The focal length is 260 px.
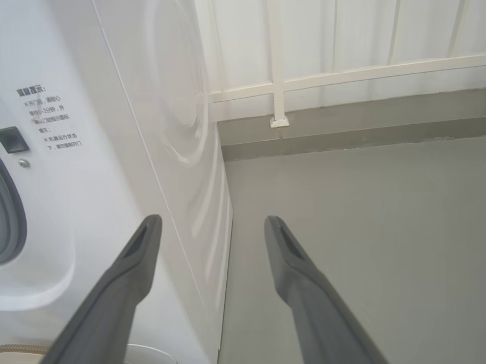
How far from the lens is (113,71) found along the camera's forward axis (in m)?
0.175

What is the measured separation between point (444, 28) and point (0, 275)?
48.63 inches

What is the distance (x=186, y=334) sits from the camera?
1.063 ft

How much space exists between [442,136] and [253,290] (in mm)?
819

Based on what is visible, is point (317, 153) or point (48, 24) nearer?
point (48, 24)

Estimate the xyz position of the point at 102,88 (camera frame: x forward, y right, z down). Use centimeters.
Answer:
(16.3, -9.4, -6.3)

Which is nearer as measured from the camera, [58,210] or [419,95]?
[58,210]

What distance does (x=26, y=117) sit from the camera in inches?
6.10

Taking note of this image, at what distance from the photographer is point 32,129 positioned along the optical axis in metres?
0.160

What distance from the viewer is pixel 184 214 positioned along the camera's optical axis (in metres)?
0.309

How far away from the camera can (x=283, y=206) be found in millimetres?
769

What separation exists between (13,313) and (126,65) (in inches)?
15.39

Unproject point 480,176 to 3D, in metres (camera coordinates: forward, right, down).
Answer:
(0.768, 0.628, -0.013)

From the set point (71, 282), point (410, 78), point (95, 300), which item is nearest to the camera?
point (95, 300)

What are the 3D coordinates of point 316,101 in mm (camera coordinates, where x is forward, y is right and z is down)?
(1059, 278, -311)

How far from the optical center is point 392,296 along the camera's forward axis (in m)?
0.524

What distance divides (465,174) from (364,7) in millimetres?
562

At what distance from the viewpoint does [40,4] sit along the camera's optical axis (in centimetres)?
12.0

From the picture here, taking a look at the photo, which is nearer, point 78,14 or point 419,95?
point 78,14

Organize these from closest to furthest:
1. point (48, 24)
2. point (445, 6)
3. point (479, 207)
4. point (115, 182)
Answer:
point (48, 24), point (115, 182), point (479, 207), point (445, 6)

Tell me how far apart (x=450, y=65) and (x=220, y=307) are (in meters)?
1.005

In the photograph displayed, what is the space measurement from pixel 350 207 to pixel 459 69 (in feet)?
2.245

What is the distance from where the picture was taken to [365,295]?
53.1cm
